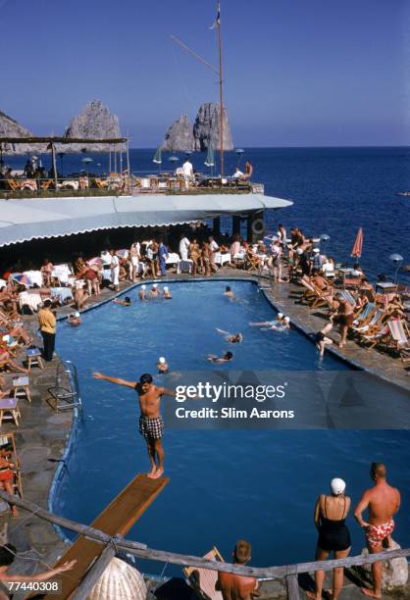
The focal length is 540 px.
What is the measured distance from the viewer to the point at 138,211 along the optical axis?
2214cm

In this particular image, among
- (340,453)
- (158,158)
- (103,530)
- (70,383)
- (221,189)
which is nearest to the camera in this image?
(103,530)

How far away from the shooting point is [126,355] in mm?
14672

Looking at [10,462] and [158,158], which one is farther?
[158,158]

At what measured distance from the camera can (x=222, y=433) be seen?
11047 mm

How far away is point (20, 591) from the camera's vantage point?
17.1ft

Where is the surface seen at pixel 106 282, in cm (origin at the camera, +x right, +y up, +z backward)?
(-375, 65, -2070)

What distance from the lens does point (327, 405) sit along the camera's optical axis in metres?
11.9

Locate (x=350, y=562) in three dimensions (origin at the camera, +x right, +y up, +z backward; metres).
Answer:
(1.29, -2.32, -4.82)

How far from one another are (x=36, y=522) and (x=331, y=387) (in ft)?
24.5

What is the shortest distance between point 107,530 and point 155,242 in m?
16.5

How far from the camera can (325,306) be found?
58.2ft

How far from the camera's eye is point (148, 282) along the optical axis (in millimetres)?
20906

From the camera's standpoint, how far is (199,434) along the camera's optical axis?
1103cm

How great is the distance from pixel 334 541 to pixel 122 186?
67.3 ft

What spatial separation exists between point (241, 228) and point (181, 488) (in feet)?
138

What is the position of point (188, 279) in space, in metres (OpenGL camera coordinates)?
(-0.63, 0.78, -21.19)

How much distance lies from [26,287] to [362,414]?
1188 centimetres

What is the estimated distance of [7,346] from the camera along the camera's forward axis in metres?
13.2

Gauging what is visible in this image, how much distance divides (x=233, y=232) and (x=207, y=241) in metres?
3.40

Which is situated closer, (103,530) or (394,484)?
(103,530)

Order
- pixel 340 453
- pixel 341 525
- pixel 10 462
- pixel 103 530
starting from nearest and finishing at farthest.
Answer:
1. pixel 341 525
2. pixel 103 530
3. pixel 10 462
4. pixel 340 453

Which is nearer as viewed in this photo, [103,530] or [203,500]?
[103,530]
